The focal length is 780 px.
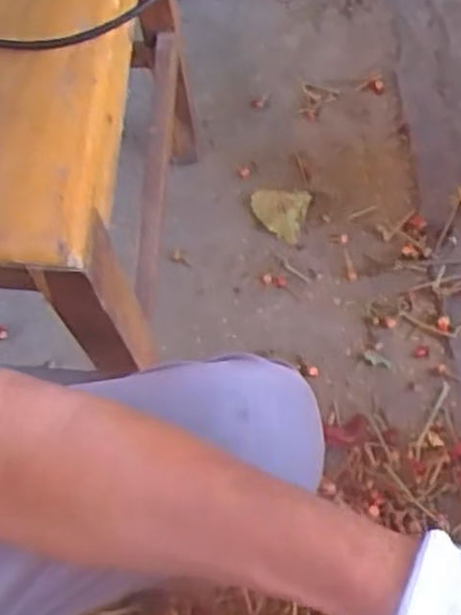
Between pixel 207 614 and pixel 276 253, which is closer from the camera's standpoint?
pixel 207 614

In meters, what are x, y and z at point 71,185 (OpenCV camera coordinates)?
(-0.089, -0.070, 0.449)

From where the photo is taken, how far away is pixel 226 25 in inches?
39.13

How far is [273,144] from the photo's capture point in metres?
0.943

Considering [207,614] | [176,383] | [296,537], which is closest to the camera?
[296,537]

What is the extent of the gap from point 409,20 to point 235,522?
0.802 m

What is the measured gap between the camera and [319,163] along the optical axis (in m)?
0.926

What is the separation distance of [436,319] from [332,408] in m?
0.147

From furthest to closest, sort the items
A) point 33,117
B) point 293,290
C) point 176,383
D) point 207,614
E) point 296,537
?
point 293,290, point 207,614, point 33,117, point 176,383, point 296,537

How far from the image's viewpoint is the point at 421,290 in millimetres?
842

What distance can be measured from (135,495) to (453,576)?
0.134m

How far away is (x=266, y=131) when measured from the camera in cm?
94.9

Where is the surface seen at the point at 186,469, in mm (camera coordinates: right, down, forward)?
(-18, 68, 343)

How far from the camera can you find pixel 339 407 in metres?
0.820

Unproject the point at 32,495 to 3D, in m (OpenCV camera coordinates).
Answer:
(-0.084, 0.080, 0.359)

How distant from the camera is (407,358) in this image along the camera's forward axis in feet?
2.720

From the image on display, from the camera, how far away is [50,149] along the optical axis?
18.02 inches

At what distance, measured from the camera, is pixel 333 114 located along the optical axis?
93.6 cm

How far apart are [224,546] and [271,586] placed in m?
0.025

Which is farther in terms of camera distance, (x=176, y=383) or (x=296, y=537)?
(x=176, y=383)

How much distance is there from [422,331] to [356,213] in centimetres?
16.2

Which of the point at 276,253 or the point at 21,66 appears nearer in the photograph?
the point at 21,66

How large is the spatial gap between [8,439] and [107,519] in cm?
5.5
